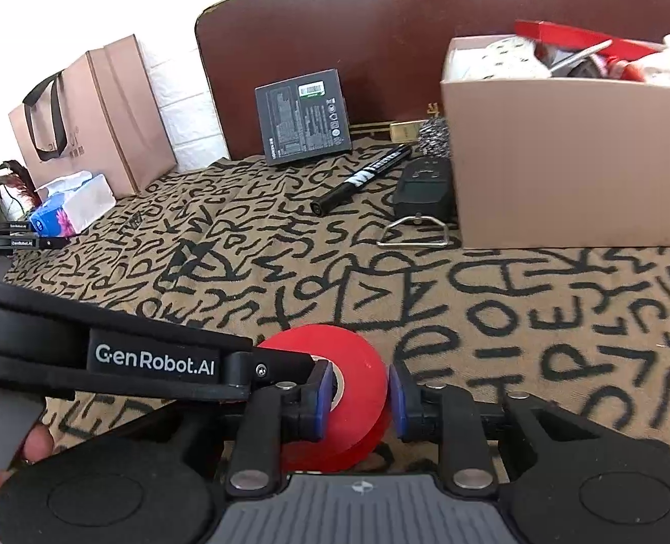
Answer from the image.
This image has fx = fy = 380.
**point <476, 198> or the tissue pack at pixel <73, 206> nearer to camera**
point <476, 198>

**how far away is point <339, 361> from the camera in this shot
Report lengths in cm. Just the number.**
13.7

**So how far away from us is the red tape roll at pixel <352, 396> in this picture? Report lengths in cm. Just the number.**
12.4

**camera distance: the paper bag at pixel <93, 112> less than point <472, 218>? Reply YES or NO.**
NO

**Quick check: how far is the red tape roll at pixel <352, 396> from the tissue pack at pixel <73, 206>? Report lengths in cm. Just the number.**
54.8

